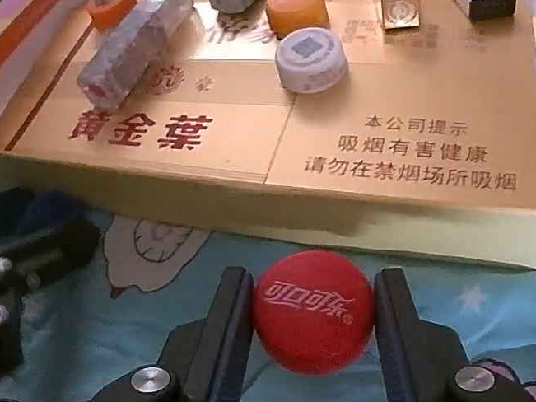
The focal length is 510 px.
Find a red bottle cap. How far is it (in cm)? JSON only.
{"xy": [311, 311], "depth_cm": 11.3}
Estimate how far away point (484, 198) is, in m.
0.17
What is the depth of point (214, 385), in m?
0.08
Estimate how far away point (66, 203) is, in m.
0.19
